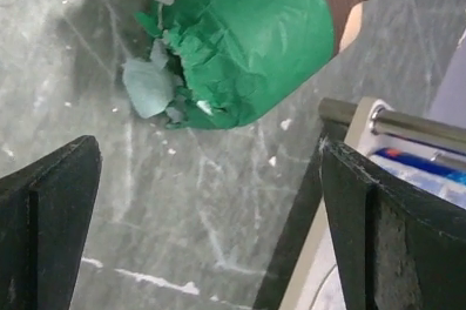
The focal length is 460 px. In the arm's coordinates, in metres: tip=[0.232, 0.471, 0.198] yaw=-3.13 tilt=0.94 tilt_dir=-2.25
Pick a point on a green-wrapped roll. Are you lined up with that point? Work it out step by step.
Green-wrapped roll: at (250, 18)
Spot straight below the gripper: (28, 70)
Gap right in the image ~ 0.098 m
Gap up in the image ~ 0.033 m
Image right, in the arm's axes = (cos(yaw), sin(yaw)) = (cos(-3.13), sin(-3.13)) = (-1.000, -0.012)
Image up, in the arm's axes = (-sin(yaw), cos(yaw)) = (0.012, -1.000)
Move = gap right * image right + gap up * image up = 0.098 * (-1.000, -0.012) + 0.033 * (0.012, -1.000) = (-0.098, -0.034) m
New position = tip + move = (0.232, 0.471) + (-0.098, -0.034) = (0.134, 0.437) m
Length of the move = sqrt((-0.098)**2 + (-0.034)**2) = 0.104 m
Lined up (within 0.02 m)? 0.104 >= 0.02, so no
